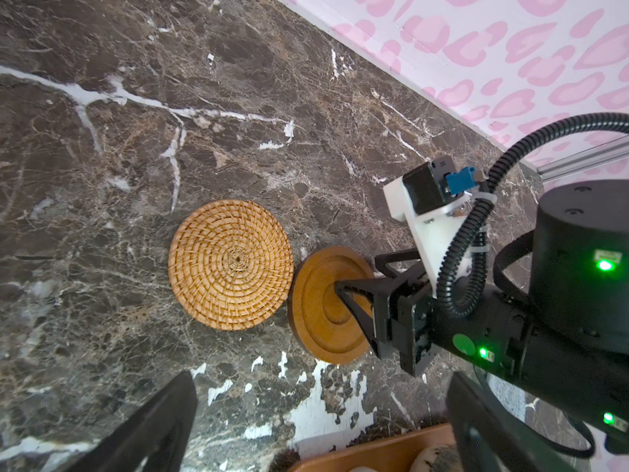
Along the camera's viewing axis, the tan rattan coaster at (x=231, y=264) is 0.229 metres out.
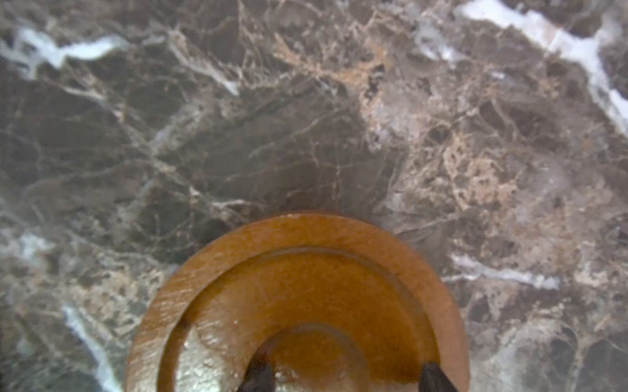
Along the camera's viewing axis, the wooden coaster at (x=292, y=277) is 0.088 metres out.
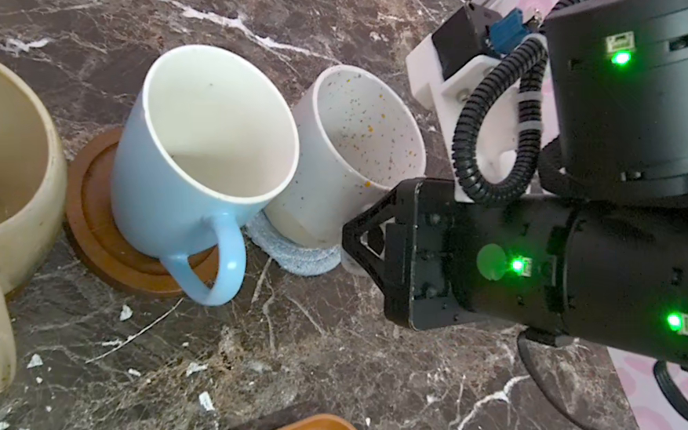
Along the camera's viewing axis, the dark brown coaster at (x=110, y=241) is 0.306 metres out.
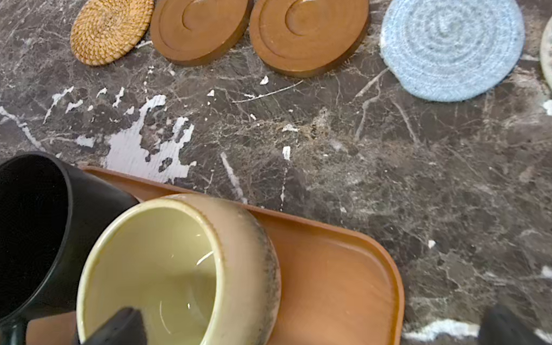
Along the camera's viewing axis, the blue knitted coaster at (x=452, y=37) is 0.256 metres out.
